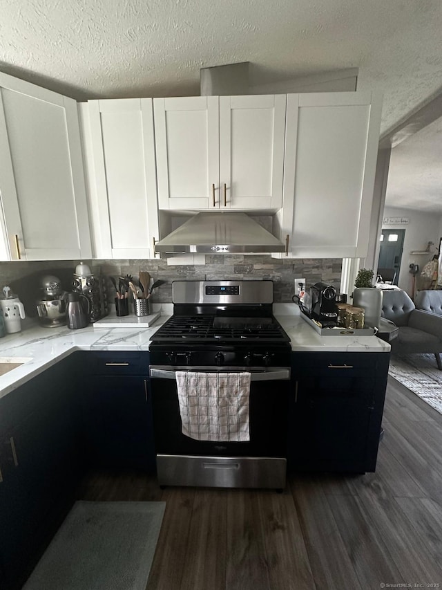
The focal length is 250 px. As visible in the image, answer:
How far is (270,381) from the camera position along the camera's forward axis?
1423 mm

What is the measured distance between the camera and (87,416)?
1.56m

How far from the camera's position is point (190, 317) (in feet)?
6.26

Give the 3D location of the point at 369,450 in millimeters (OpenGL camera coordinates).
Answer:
(949, -996, -1571)

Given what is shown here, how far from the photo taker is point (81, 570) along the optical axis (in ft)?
3.91

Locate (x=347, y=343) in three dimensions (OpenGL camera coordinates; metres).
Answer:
(0.75, -0.29, -1.46)

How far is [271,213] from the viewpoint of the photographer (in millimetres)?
1829

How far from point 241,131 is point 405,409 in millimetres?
2810

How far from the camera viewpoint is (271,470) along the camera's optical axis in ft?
5.03

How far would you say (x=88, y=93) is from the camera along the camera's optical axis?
171 centimetres

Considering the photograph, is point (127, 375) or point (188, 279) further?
point (188, 279)

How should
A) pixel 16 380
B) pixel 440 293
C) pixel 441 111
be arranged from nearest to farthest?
pixel 16 380 → pixel 441 111 → pixel 440 293

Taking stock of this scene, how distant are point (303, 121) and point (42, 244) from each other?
5.84ft

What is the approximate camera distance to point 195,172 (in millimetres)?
1588

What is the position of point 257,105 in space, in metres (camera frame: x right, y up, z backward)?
(0.22, 1.15, -1.49)

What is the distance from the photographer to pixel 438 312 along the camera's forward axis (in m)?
3.66

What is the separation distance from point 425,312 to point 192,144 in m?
3.73

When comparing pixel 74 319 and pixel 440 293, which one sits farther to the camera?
pixel 440 293

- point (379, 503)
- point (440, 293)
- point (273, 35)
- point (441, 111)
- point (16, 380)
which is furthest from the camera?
point (440, 293)

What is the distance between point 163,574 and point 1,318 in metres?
1.72

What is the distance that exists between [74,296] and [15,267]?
477 millimetres

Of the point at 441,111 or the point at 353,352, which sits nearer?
the point at 353,352

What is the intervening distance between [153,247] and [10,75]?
1.20 meters
